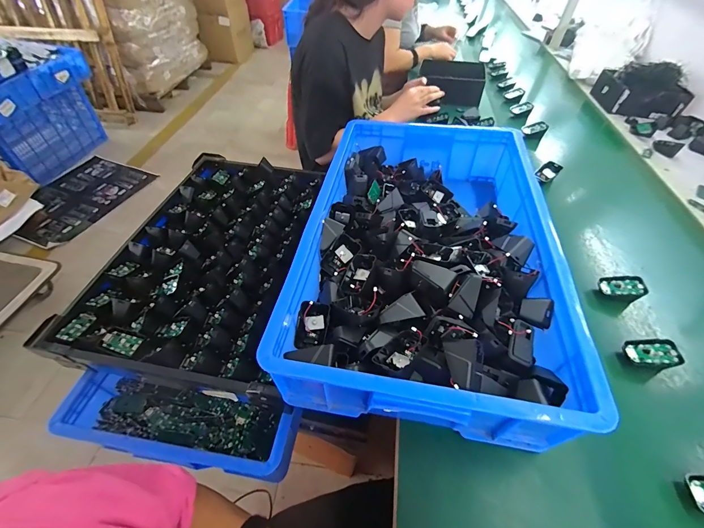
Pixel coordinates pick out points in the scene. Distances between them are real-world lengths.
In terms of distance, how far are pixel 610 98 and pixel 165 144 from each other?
2.516 m

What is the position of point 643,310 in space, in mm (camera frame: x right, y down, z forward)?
(558, 89, 614)

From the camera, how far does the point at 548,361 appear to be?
0.434 m

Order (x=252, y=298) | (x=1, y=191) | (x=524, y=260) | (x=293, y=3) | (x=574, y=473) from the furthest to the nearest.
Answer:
(x=293, y=3)
(x=1, y=191)
(x=252, y=298)
(x=524, y=260)
(x=574, y=473)

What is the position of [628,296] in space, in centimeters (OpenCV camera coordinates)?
(52.7, 6.2, 61.0)

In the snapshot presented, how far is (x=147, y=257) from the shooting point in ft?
2.294

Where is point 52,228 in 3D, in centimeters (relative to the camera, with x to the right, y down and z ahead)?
(-159.3, -19.2, 170.6)

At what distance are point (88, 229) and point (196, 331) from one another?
161.4 centimetres

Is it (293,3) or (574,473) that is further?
(293,3)

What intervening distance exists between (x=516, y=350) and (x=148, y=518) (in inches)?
16.56

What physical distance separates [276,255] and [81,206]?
1.736 meters

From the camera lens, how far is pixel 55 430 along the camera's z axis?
538mm

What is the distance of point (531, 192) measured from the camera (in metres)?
0.586

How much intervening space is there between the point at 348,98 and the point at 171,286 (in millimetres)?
670

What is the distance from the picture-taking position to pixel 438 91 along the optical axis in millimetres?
907

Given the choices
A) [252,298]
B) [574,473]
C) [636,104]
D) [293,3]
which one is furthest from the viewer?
[293,3]

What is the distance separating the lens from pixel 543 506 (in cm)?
41.1

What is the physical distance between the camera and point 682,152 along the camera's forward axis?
0.988 m

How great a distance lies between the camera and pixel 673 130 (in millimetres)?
1068

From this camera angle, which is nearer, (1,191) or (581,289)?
(581,289)

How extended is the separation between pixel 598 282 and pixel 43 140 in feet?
9.587

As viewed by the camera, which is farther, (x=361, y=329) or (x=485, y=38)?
(x=485, y=38)

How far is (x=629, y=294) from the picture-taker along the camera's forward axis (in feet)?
1.953
